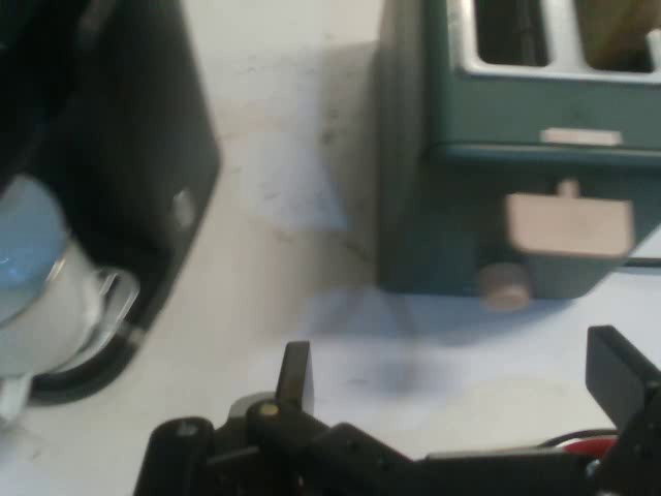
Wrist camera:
<question>How wide is the round beige knob at [503, 281], for grasping purposes?
A: 0.012 m
B: 0.026 m</question>
<answer>B</answer>
<question>Quick one: depth of the round beige knob at [503, 281]?
A: 0.344 m
B: 0.599 m
C: 1.822 m
D: 1.045 m</question>
<answer>A</answer>
